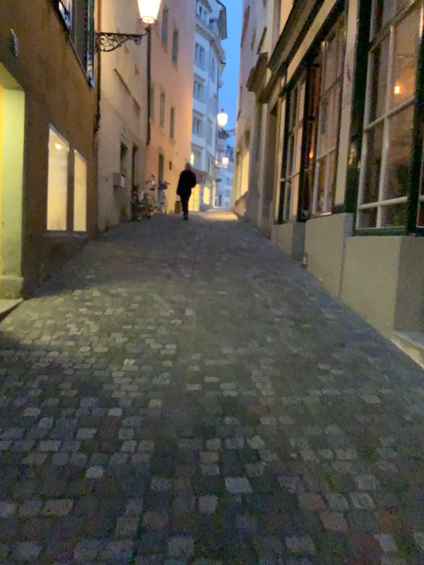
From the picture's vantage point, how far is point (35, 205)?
4.82 meters

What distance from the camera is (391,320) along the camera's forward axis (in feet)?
11.6

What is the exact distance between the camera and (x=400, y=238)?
3498 millimetres

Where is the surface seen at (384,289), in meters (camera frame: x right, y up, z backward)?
(1.34, -0.10, -3.64)

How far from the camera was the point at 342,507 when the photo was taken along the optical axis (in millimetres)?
1728

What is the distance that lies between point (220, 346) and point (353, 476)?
1.59 meters

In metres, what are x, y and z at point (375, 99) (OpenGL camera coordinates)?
(1.54, 1.65, -4.40)

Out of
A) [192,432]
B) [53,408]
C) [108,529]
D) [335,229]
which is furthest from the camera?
[335,229]

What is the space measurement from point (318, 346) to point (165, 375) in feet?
3.80

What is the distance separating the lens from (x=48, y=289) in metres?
4.89

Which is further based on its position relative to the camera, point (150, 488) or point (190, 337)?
point (190, 337)

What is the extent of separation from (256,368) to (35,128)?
11.1ft

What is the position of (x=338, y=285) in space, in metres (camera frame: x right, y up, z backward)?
(1.27, -0.08, -4.71)

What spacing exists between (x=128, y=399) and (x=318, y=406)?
100 cm

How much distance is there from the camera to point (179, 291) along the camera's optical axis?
4902mm

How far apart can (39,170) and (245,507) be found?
416cm

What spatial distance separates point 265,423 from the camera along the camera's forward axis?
2295mm

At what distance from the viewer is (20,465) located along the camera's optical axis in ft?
6.34

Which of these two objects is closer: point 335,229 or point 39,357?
point 39,357

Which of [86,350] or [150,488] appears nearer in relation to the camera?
[150,488]

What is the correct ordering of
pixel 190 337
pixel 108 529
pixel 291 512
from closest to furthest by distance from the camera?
pixel 108 529
pixel 291 512
pixel 190 337

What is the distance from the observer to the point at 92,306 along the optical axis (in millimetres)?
4250

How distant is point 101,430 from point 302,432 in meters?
0.94
